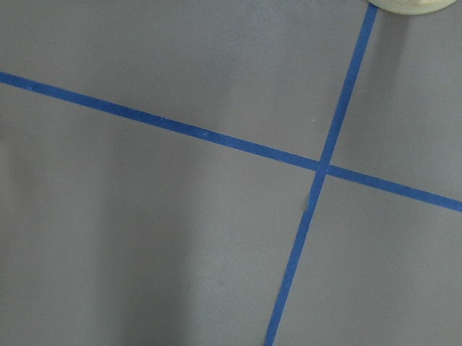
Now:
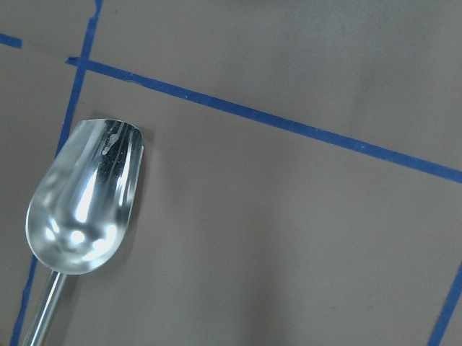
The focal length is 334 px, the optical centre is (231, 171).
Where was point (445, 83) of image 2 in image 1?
[274, 74]
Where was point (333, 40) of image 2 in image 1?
[172, 31]
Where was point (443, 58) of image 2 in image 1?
[271, 51]
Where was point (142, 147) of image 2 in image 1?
out of view
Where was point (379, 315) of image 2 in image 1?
[230, 291]
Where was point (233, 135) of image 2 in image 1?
[81, 125]
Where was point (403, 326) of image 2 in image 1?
[252, 299]
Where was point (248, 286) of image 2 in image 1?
[106, 275]
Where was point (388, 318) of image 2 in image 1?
[239, 293]
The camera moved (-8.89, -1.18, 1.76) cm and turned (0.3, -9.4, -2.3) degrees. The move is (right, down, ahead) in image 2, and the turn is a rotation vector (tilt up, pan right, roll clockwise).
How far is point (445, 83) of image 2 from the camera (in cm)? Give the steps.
Match in image 1: (274, 74)
Lens distortion: small
With the camera's turn undone = (274, 74) rotated by (-0.3, 9.4, 2.3) degrees = (335, 75)
Parallax in x = 335 - 445 = -110 px
Pixels from centre = 335 - 231 = 104 px
Depth = (focal length · move right - pixels from centre · move ahead) / parallax = (334 · (-8.89) - 104 · 1.76) / (-110) = (-2969.26 - 183.04) / (-110) = -3152.3 / (-110) = 28.7 cm
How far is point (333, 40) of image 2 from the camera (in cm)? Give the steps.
Match in image 1: (172, 31)
Lens distortion: small
With the camera's turn undone = (172, 31) rotated by (-0.3, 9.4, 2.3) degrees = (233, 34)
Parallax in x = 233 - 333 = -100 px
Pixels from centre = 233 - 231 = 2 px
Depth = (focal length · move right - pixels from centre · move ahead) / parallax = (334 · (-8.89) - 2 · 1.76) / (-100) = (-2969.26 - 3.52) / (-100) = -2972.78 / (-100) = 29.7 cm
